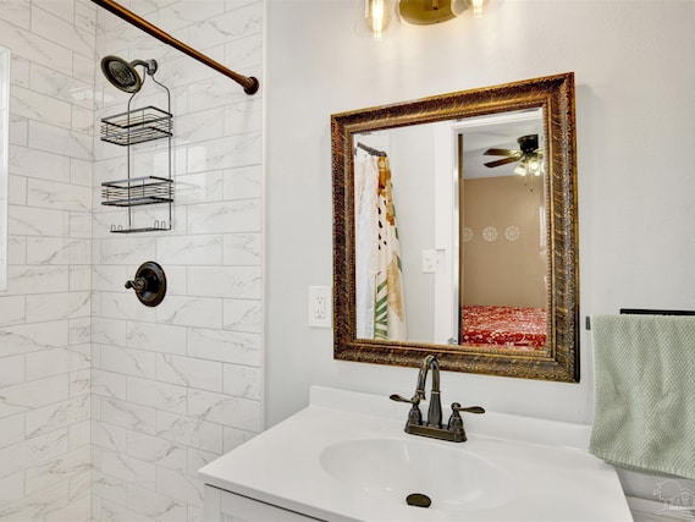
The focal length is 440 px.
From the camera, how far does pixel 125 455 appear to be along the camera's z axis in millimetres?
1784

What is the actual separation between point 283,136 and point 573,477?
4.03 ft

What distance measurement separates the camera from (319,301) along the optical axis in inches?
55.5

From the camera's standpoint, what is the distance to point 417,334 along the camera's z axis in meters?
1.28

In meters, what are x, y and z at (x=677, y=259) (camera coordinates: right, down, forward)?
(0.75, 0.00, 1.04)

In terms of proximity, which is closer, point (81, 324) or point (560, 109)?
point (560, 109)

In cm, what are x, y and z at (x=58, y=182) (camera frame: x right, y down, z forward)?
(-119, -32, 176)

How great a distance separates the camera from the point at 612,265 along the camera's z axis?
1089 millimetres

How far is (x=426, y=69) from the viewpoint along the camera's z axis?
127 centimetres

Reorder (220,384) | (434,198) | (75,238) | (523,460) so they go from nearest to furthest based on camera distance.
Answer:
(523,460)
(434,198)
(220,384)
(75,238)

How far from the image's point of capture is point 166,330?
168 cm

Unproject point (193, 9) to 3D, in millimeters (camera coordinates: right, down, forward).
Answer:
(-579, -945, 1638)

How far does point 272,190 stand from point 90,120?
1039 millimetres

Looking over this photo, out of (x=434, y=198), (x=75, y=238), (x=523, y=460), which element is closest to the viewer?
(x=523, y=460)

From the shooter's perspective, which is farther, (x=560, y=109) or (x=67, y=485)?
(x=67, y=485)

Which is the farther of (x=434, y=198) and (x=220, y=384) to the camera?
(x=220, y=384)

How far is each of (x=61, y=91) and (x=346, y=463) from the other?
1.81 meters

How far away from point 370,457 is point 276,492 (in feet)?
1.09

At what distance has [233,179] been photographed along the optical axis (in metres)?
1.54

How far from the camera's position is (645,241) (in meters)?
1.06

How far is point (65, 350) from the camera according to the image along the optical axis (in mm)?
1789

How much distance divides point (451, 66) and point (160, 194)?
1142 millimetres

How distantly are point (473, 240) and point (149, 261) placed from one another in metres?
1.24
